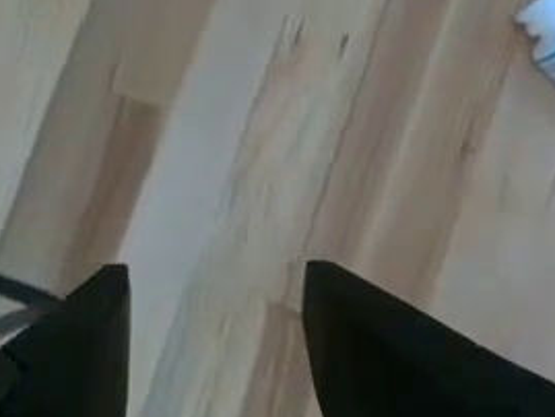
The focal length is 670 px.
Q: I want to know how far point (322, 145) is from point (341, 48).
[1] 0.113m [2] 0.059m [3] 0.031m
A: [2]
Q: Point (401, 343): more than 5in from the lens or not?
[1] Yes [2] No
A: [2]
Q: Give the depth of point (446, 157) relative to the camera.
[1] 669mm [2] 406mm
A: [2]
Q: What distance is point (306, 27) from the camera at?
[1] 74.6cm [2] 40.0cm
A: [2]
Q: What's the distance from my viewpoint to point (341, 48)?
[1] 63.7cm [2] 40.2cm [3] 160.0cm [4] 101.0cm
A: [2]
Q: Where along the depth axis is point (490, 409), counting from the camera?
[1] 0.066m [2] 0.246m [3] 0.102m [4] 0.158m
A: [1]
